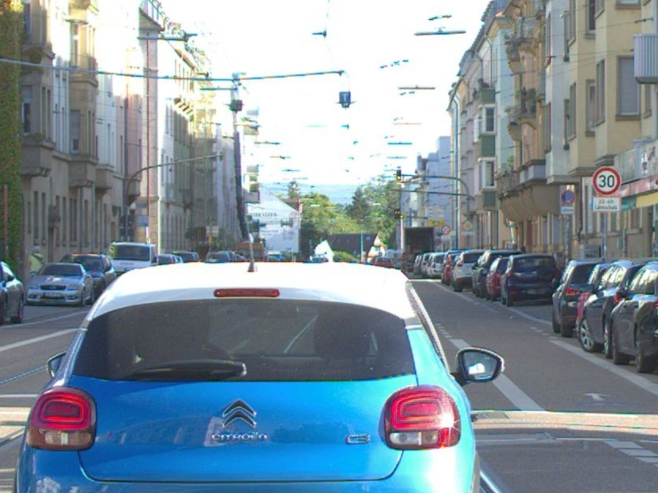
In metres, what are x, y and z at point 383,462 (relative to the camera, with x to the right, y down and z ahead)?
(0.18, 0.73, 9.28)

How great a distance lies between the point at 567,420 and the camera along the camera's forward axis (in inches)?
1008

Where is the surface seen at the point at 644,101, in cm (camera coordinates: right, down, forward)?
(899, -412, 7801)

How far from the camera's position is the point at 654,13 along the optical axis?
78.0 metres

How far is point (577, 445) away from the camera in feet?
72.9

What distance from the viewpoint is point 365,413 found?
9.39m

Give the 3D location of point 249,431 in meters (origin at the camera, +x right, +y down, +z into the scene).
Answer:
(-0.27, 0.62, 9.25)

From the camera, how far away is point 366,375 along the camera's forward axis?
9.48 meters

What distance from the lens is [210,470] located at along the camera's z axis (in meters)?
9.30

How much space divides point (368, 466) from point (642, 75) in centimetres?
6948

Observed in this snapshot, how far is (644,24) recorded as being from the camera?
7799 cm

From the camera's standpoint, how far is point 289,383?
937 cm

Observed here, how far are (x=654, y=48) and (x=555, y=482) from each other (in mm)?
60263

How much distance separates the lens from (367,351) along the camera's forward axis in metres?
9.53

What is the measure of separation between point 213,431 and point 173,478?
0.69 feet
